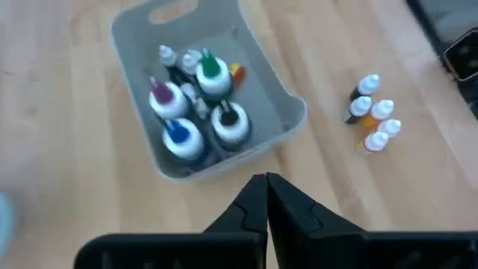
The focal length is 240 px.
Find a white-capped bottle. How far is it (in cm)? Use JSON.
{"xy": [359, 107], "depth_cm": 25.4}
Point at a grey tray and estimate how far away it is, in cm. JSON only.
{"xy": [211, 28], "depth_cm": 29.1}
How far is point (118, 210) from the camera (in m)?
0.27
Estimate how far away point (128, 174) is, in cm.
28.1
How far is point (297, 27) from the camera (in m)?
0.33
